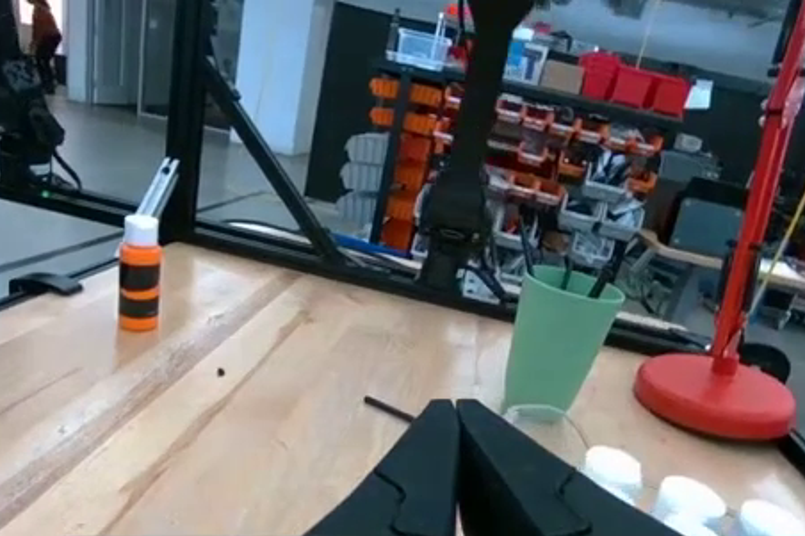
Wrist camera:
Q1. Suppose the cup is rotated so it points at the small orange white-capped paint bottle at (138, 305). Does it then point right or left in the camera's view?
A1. Left.

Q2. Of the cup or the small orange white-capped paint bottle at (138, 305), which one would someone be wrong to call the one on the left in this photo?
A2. The cup.

